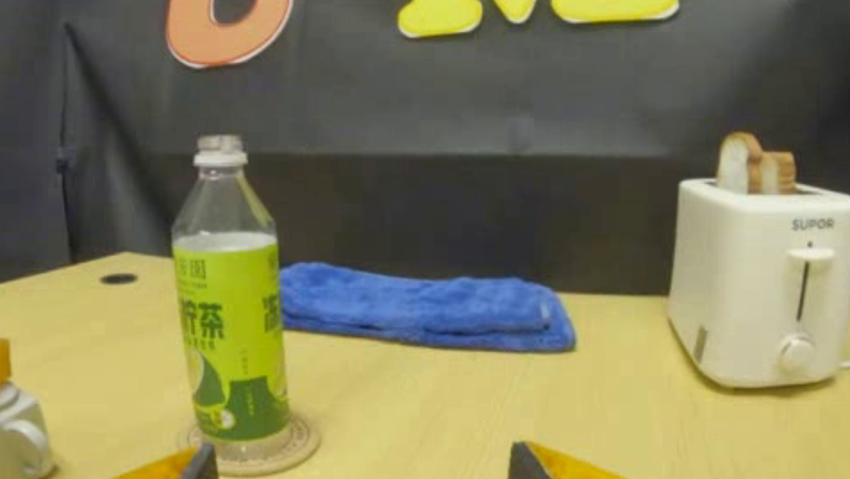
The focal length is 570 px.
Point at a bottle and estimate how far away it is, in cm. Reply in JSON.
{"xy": [224, 227], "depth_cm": 30.3}
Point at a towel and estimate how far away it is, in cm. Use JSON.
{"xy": [422, 311], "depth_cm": 54.4}
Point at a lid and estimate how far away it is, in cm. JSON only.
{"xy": [224, 147], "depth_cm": 31.6}
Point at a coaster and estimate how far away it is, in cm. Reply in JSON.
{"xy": [270, 460], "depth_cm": 31.5}
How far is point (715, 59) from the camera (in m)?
0.519
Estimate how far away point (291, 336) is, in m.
0.561
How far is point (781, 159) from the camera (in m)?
0.370
